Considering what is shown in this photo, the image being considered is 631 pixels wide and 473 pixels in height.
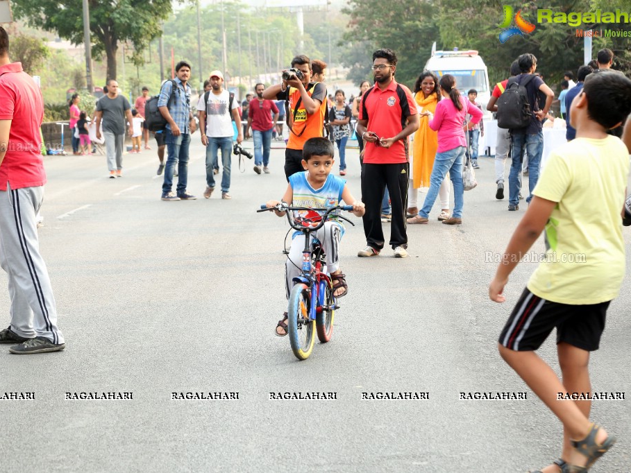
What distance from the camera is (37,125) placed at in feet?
19.4

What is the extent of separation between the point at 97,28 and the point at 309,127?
3417 centimetres

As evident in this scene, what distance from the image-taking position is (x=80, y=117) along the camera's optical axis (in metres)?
26.6

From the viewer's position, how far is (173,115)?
46.1ft

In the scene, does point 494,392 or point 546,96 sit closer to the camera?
point 494,392

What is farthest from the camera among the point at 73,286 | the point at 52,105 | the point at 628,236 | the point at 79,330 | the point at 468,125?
the point at 52,105

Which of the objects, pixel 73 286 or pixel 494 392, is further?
pixel 73 286

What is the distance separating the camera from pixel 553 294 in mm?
3665

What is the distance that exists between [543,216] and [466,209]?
940cm

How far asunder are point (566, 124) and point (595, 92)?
12.9 m

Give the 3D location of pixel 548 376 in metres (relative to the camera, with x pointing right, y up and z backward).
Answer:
(0.93, -0.56, -3.72)

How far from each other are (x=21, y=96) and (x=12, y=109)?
0.11 metres

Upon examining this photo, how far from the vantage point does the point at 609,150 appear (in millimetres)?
3700

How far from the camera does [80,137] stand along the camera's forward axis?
89.7 feet

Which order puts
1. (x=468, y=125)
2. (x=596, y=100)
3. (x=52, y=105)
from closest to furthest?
(x=596, y=100) < (x=468, y=125) < (x=52, y=105)

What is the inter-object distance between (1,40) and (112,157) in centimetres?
1284

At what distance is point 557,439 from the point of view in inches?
170

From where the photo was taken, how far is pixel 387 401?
16.1 feet

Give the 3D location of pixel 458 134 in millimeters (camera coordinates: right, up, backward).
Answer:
(1703, 1219, -11154)

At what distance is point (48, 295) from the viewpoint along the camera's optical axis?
19.3ft

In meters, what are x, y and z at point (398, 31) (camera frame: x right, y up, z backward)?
(4.68, 11.53, -52.63)

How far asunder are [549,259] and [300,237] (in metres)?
2.37

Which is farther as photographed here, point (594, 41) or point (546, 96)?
point (594, 41)
